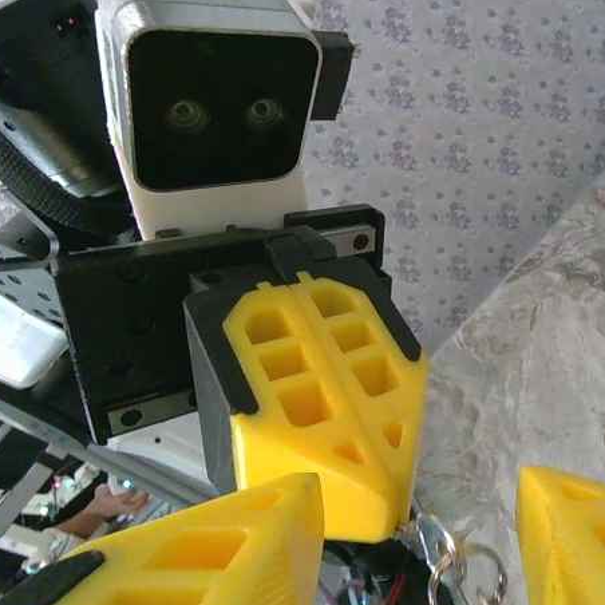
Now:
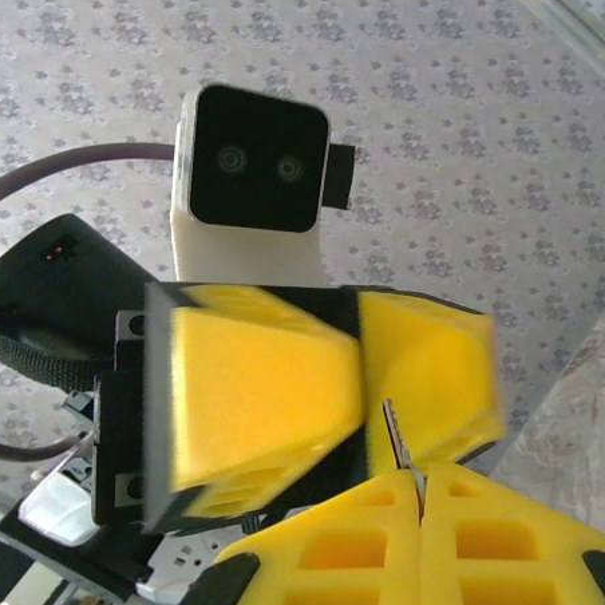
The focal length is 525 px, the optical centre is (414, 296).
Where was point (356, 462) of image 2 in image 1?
moved
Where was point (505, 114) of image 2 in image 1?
[495, 7]
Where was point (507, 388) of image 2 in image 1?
[451, 286]
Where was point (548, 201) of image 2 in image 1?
[520, 108]
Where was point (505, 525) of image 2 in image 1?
on the gripper
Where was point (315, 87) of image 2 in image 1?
out of view
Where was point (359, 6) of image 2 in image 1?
out of view
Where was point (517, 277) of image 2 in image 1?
[478, 181]
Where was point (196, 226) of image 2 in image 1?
moved
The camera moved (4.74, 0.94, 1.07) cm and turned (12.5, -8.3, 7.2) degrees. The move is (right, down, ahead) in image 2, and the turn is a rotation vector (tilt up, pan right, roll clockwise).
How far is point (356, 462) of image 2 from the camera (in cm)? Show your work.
Same point in image 1: it moved, so can't triangulate
Estimated depth ≈ 16.3 cm
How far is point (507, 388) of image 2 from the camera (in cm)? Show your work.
Same point in image 1: (451, 286)
Lens distortion: small
Without the rotation = (451, 286) rotated by (-12.5, 8.3, -7.2) degrees = (536, 393)
Disparity in x = 536 - 507 = 29 px
Pixels from centre = 536 - 414 = 122 px
Depth = (focal length * move right - pixels from centre * move ahead) / disparity = (525 * 4.74 - 122 * 1.07) / 29 = (2488.5 - 130.54) / 29 = 2357.96 / 29 = 81.3 cm
